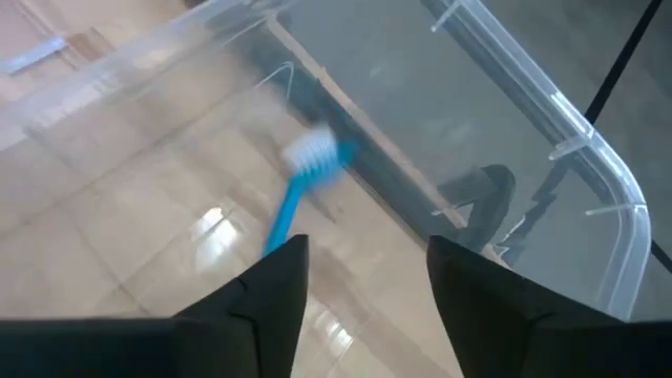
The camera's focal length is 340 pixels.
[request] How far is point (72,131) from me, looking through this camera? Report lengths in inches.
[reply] Roughly 8.7 in.
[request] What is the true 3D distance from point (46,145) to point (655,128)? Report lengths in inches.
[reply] Roughly 114.7 in.
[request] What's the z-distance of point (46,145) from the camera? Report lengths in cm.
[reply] Estimated at 21.4 cm.
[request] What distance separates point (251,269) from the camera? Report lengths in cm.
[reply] Approximately 8.1 cm.
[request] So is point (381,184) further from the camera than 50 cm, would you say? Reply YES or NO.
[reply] NO
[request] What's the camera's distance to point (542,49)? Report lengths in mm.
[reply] 1958 mm, roughly.
